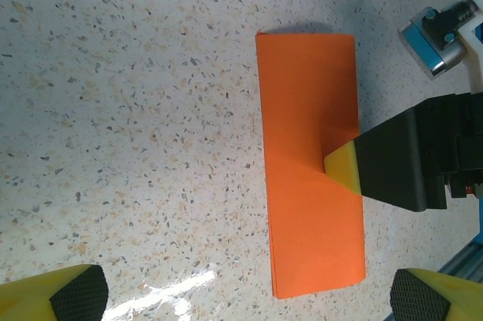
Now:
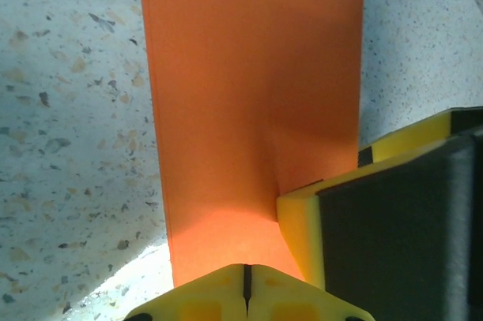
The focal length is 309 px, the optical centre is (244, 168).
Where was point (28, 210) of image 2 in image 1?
[219, 139]
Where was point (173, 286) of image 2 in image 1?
[266, 196]
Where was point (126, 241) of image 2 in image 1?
[249, 164]
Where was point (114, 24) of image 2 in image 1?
[249, 68]
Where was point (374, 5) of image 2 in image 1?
[360, 61]
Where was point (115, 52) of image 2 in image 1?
[249, 79]
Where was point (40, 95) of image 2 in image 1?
[226, 93]
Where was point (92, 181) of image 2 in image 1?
[239, 132]
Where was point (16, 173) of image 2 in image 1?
[217, 123]
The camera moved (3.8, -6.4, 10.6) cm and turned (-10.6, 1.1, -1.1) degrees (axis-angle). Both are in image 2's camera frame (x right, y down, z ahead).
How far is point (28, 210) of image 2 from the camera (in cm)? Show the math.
Same point in image 1: (219, 139)
Lens distortion: small
Corrected for the turn = (219, 139) rotated by (10.6, -1.1, 1.1) degrees = (213, 79)
Shift in x = 213 - 28 = 185 px
Pixels from centre = 213 - 244 = -31 px
Depth = (focal length * move right - pixels from centre * move ahead) / shift = (309 * 3.8 - (-31) * 10.6) / 185 = (1174.2 - (-328.6)) / 185 = 1502.8 / 185 = 8.1 cm
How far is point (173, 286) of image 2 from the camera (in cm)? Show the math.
Same point in image 1: (266, 196)
Lens distortion: small
Corrected for the turn = (266, 196) rotated by (10.6, -1.1, 1.1) degrees = (260, 139)
Shift in y = 139 - 286 = -147 px
Pixels from centre = 139 - 168 = -29 px
Depth = (focal length * move down - pixels from centre * move ahead) / shift = (309 * (-6.4) - (-29) * 10.6) / (-147) = (-1977.6 - (-307.4)) / (-147) = -1670.2 / (-147) = 11.4 cm
